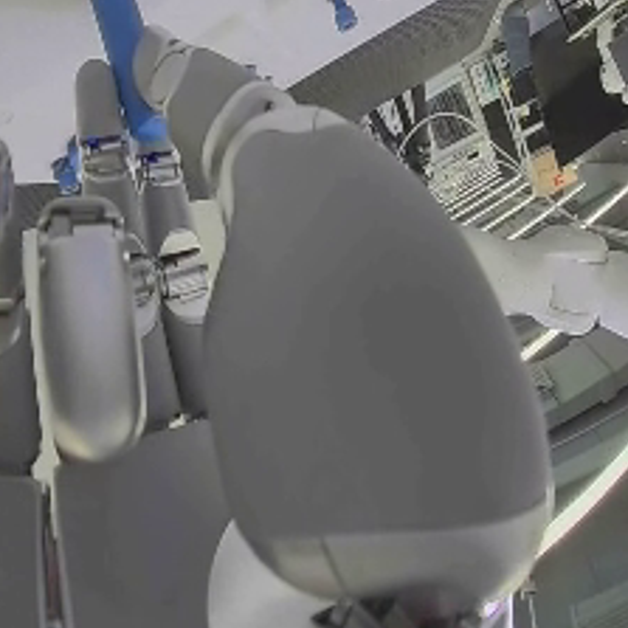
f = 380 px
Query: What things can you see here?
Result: I can see a grey robotic hand, some blue items near a white surface, and a cluttered room with metal racks or bars in the background.
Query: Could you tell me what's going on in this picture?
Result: A close-up view from a robot's wrist shows its grey jointed hand by a long blue object over a white surface, with a cluttered room behind.
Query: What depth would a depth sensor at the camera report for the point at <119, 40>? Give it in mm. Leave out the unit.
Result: 101
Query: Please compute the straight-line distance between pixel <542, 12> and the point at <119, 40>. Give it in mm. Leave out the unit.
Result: 2213
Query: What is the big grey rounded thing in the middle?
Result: It looks like part of the robot hand, most likely the base of its thumb.
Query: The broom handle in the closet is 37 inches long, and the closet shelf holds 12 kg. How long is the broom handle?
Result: The broom handle is 37 inches long.
